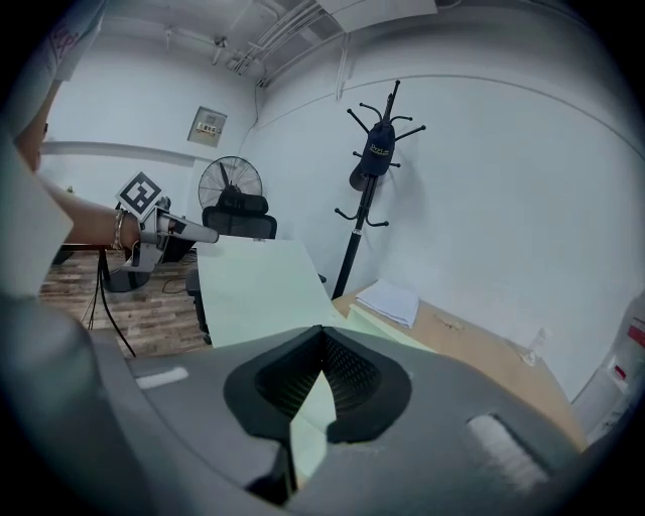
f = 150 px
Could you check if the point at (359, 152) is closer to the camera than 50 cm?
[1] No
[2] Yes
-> [1] No
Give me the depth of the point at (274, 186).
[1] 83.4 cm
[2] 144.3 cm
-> [2] 144.3 cm
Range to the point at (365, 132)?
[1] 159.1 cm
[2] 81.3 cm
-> [2] 81.3 cm
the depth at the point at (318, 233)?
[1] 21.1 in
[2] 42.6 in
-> [2] 42.6 in
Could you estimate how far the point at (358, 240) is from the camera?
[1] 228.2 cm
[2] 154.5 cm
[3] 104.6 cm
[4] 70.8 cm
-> [4] 70.8 cm
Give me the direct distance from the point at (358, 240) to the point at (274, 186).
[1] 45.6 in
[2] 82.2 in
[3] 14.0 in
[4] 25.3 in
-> [1] 45.6 in
